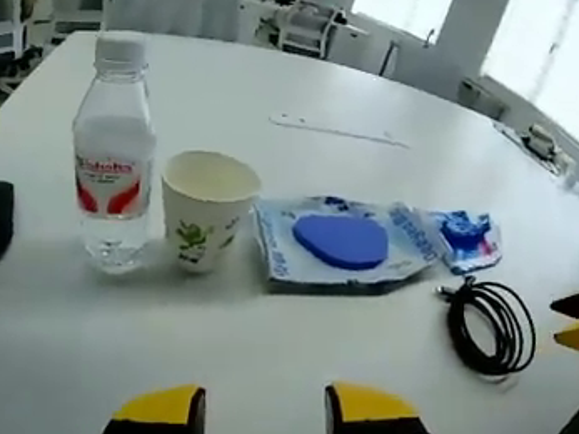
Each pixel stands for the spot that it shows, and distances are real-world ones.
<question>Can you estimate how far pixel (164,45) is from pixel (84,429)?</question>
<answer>0.883m.</answer>
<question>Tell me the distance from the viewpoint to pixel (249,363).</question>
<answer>0.228m.</answer>
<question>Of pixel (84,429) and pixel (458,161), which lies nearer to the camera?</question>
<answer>Pixel (84,429).</answer>
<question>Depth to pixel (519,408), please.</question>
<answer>0.252m.</answer>
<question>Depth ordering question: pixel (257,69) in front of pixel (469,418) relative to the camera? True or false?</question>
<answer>False.</answer>
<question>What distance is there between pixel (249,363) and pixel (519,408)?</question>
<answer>0.269m.</answer>
